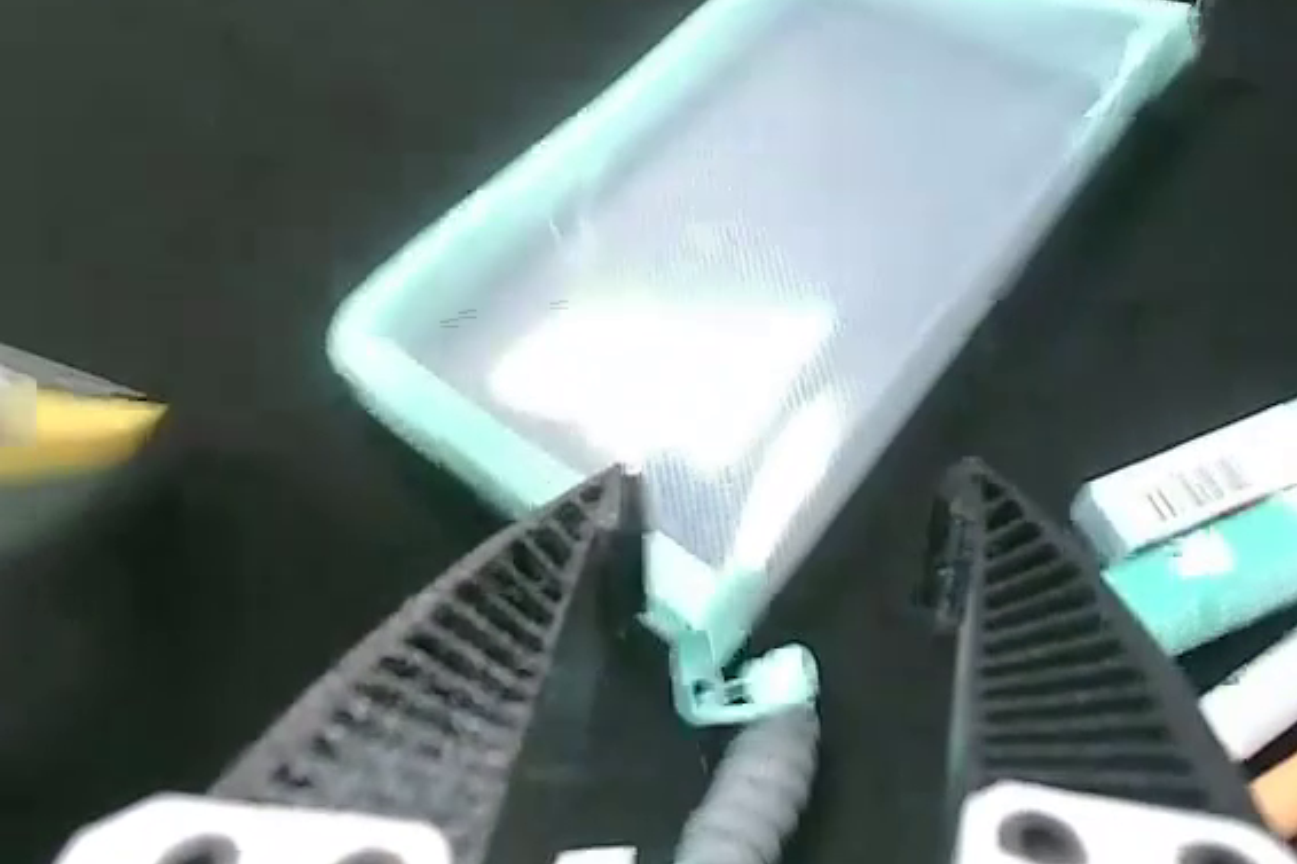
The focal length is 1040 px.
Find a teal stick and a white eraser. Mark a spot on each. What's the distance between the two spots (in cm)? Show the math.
Teal stick: pixel (1261, 546), depth: about 20.7 cm
White eraser: pixel (1227, 473), depth: about 21.9 cm
Gap in the image plane: about 1.3 cm
Depth gap = 21.9 - 20.7 = 1.2 cm
Straight-line distance = sqrt(gap in the image plane^2 + depth gap^2) = sqrt(1.3^2 + 1.2^2) = 1.8 cm
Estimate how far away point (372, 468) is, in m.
0.247
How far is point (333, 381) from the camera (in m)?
0.263
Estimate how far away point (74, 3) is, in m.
0.372
